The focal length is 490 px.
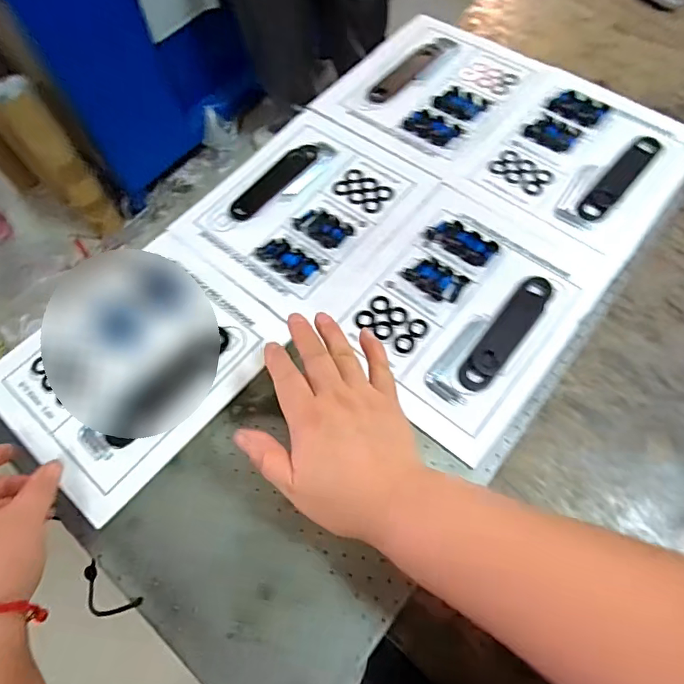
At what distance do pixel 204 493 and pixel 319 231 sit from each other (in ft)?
0.877

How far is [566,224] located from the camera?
484 millimetres

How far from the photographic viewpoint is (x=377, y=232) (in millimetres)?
489

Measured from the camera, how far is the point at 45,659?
838mm

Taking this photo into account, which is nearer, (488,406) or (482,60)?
(488,406)

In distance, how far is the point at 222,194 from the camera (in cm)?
52.3

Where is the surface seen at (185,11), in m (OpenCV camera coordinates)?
(-0.395, -0.834, 1.230)

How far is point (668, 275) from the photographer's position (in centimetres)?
46.2

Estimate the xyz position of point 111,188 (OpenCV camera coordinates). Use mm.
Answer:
(-649, -433, 1371)

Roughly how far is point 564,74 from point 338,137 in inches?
10.70

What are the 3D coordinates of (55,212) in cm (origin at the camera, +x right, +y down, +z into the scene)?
(-86.1, -38.8, 146.2)

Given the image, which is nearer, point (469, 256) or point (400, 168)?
point (469, 256)

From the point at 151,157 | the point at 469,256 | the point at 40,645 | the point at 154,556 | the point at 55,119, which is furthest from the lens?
the point at 151,157

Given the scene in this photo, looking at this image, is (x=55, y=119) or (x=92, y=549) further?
(x=55, y=119)

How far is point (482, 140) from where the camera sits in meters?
0.532

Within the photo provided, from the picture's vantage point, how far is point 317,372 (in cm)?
33.5

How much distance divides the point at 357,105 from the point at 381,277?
239mm

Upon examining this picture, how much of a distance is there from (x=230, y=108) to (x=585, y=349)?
1368 millimetres

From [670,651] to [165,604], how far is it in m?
0.314

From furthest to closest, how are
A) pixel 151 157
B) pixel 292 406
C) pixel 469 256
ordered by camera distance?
pixel 151 157
pixel 469 256
pixel 292 406

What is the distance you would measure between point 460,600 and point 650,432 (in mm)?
245

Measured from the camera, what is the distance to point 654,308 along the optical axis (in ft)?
1.463

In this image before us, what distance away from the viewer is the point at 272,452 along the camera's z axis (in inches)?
12.16
